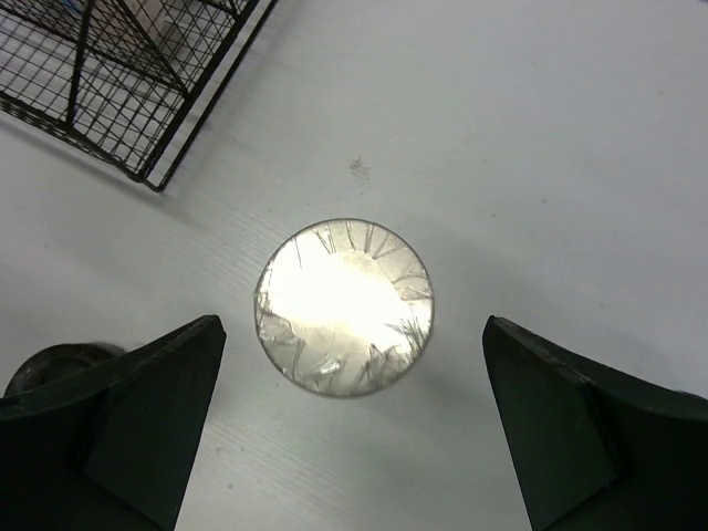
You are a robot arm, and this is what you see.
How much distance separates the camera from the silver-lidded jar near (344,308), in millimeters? Roughly 162mm from the viewpoint.
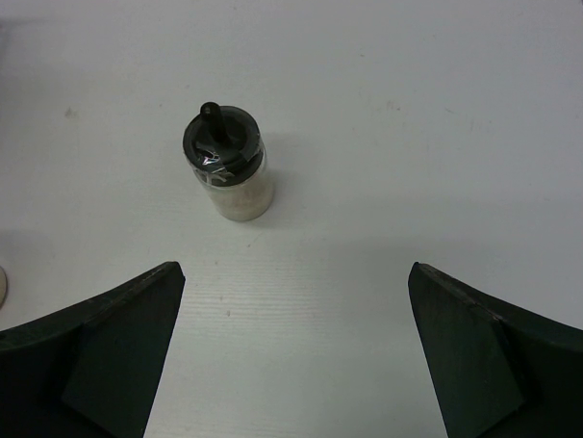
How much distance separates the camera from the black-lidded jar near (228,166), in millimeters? Roughly 287mm from the viewpoint.
